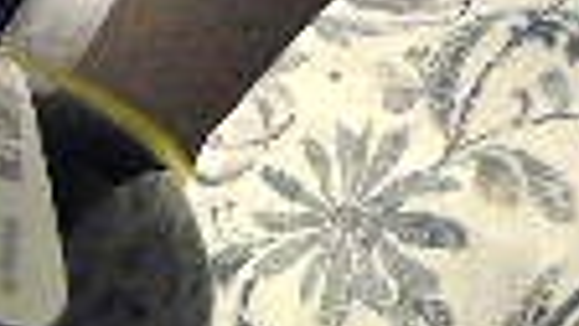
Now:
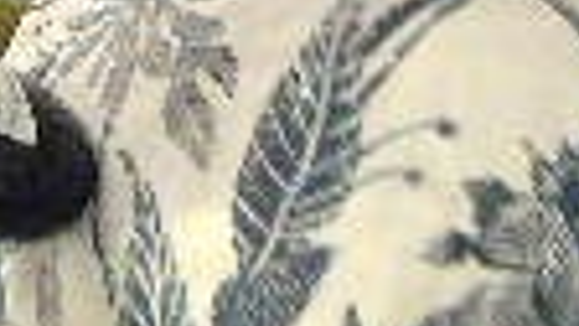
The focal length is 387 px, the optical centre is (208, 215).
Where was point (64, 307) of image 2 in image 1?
out of view
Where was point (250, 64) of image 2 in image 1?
[461, 323]
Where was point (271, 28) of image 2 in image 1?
[477, 294]
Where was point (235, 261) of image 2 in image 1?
out of view
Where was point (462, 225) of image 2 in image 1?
out of view
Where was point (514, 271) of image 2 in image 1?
out of view
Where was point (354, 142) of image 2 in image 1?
out of view
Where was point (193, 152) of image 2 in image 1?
out of view
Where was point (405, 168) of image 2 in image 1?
out of view
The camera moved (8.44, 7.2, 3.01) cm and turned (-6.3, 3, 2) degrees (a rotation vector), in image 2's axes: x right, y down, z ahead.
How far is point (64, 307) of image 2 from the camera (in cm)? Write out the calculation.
Same point in image 1: out of view, so can't triangulate
Depth ~ 13.1 cm
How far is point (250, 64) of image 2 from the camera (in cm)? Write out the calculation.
Same point in image 1: (461, 323)
Lens distortion: too large to triangulate
Depth ~ 11.5 cm
